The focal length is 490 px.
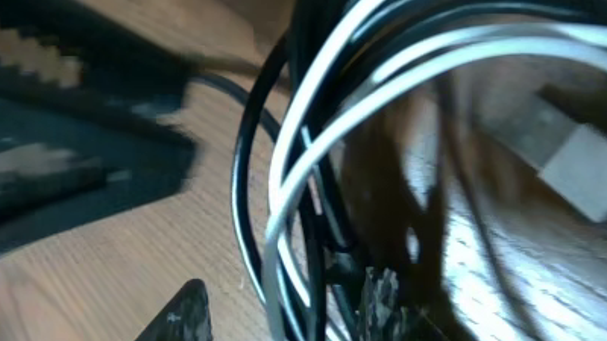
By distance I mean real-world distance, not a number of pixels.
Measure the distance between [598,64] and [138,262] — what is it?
0.19 m

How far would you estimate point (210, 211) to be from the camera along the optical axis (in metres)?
0.18

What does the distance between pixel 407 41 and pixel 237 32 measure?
0.238 ft

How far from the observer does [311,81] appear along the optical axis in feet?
0.32

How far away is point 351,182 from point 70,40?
80mm

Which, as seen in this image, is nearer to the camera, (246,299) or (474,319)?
(474,319)

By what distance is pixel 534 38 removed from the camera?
0.08 m

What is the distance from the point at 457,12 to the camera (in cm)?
9.3

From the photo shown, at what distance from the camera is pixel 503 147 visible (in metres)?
0.11

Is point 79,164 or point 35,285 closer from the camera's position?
point 79,164

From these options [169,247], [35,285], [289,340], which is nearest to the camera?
[289,340]

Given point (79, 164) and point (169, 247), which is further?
point (169, 247)

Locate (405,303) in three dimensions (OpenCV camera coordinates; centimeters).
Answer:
(2.6, 3.5, 13.2)

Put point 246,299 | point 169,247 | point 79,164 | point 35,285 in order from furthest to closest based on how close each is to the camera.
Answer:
point 35,285
point 169,247
point 246,299
point 79,164

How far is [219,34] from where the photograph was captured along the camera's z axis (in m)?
0.16

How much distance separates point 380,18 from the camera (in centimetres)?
9.5

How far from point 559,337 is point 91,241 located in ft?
0.67

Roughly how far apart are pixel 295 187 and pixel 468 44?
0.04 m

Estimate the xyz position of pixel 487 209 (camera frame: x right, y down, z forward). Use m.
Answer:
(0.041, 0.009, 0.114)

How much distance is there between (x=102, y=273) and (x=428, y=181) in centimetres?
17.9

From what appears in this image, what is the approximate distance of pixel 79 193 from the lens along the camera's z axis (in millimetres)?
98

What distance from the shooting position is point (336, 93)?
0.10 m

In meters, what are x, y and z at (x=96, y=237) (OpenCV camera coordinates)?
(-0.101, 0.032, 0.235)
